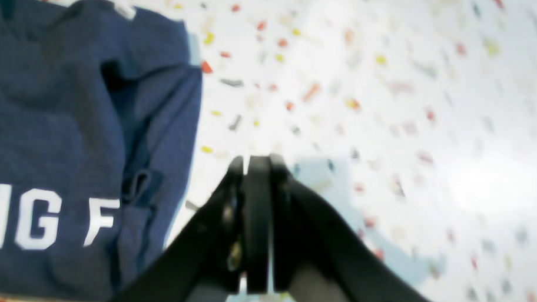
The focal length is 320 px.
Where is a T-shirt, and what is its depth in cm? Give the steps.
Position in the image: (36, 192)
Edge pixels: (9, 294), (79, 1)
Span in pixels = sqrt((79 - 9)**2 + (294 - 1)**2) = 301 px
Actual span ~ 23.6 cm
Distance = focal length * actual span / span in pixels = 320 * 23.6 / 301 = 25.1 cm
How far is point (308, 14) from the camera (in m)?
0.27
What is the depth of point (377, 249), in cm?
23.3
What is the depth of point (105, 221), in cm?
23.1
